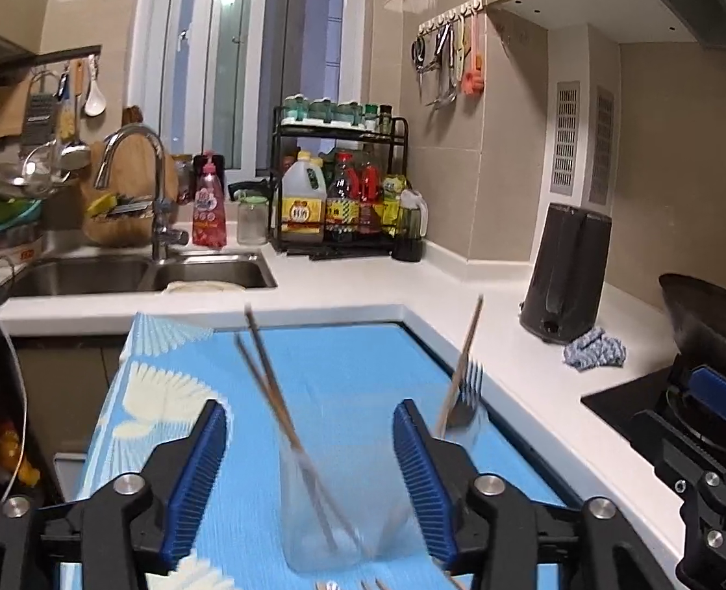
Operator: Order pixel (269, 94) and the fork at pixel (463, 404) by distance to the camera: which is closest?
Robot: fork at pixel (463, 404)
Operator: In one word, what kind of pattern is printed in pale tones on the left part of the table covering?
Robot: Floral
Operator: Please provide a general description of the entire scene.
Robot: Robotic grippers with blue pads are positioned over a blue-covered surface, where a translucent container holds chopsticks and a fork. Behind it, a white counter carries a double sink, a black rack of bottles and jars, and a tall black appliance. Utensils hang on the walls on either side of a window.
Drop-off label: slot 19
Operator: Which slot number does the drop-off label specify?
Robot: The drop-off label specifies slot 19.
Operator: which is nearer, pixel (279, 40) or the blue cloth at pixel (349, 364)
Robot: blue cloth at pixel (349, 364)
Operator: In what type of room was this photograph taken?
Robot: The photograph was taken in a domestic kitchen.
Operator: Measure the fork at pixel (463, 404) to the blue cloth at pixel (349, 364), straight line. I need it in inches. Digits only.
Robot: 13.8
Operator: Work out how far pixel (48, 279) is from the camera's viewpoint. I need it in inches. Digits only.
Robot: 34.3
